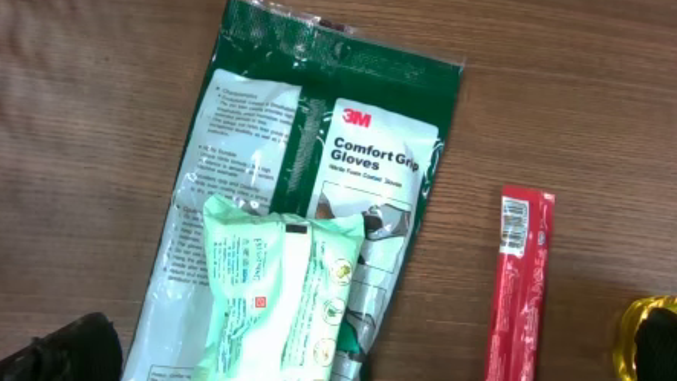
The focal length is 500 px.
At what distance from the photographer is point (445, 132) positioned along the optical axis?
0.923ft

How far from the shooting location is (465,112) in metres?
0.290

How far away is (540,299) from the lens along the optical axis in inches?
10.80

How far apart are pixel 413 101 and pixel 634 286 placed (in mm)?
175

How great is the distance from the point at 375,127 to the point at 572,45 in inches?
5.53

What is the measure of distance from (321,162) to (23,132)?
0.535 feet

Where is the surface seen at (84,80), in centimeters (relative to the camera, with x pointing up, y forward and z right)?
(6.1, 28.4, -14.0)

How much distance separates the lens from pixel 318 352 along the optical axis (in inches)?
9.48

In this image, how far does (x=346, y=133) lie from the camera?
27.1 cm

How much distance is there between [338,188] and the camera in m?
0.270

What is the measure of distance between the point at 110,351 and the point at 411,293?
8.16 inches

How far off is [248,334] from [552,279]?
0.175 meters

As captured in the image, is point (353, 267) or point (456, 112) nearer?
point (353, 267)

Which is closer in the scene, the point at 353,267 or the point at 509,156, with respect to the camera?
the point at 353,267

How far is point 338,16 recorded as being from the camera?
0.291 meters

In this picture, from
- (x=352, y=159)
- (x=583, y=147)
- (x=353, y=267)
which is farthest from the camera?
(x=583, y=147)

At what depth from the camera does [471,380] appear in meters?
0.281

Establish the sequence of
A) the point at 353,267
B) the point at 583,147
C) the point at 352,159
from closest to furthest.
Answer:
1. the point at 353,267
2. the point at 352,159
3. the point at 583,147

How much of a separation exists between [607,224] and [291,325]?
0.196 m

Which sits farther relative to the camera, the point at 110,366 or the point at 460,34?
the point at 460,34

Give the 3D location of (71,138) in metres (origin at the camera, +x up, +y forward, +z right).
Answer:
(0.029, 0.282, -0.146)

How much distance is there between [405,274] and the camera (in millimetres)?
284

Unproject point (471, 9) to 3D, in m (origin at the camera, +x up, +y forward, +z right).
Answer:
(0.111, 0.294, 0.082)
